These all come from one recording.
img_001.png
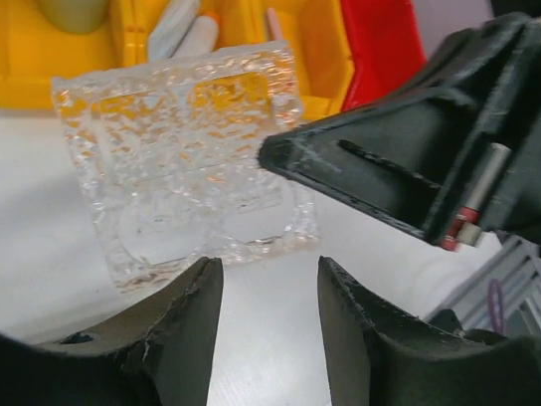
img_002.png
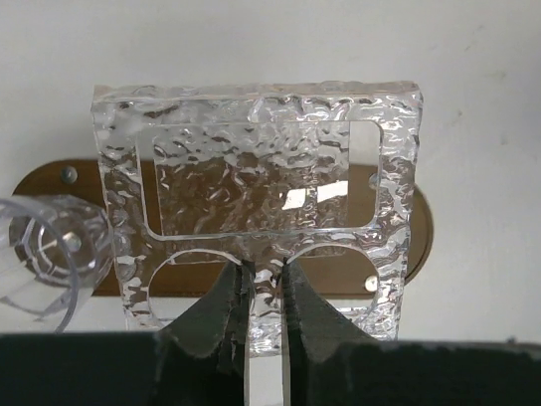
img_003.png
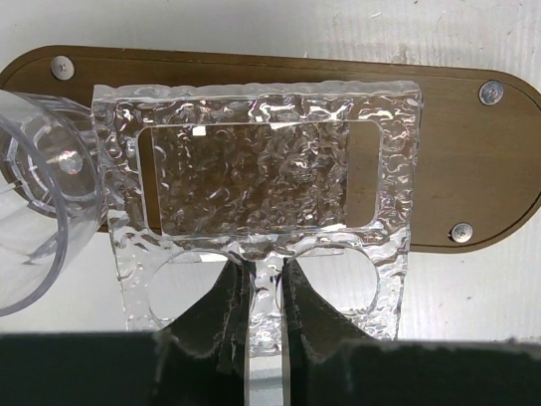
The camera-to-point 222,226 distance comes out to 13.2 centimeters.
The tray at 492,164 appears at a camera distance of 20.8 centimeters.
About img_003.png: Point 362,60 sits 21.9 centimeters from the camera.
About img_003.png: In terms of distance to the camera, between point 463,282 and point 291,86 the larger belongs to point 463,282.
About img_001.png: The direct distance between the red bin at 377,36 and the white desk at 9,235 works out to 52.4 centimeters.
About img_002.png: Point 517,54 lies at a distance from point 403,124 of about 24.2 centimeters.
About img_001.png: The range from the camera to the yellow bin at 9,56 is 37.2 centimeters.
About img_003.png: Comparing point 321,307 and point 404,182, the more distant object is point 404,182.
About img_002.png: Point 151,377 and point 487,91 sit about 33.2 centimeters from each other.
